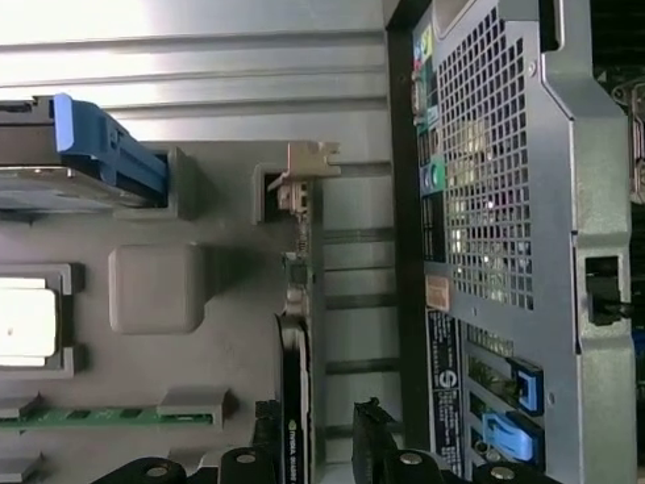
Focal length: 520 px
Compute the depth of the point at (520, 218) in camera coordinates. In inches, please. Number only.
7.3
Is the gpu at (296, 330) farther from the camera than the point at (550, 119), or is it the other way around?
gpu at (296, 330)
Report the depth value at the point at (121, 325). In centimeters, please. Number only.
16.2
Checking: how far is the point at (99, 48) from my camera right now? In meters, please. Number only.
0.303
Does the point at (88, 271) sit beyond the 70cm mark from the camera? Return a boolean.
False
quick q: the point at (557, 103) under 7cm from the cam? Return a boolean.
False
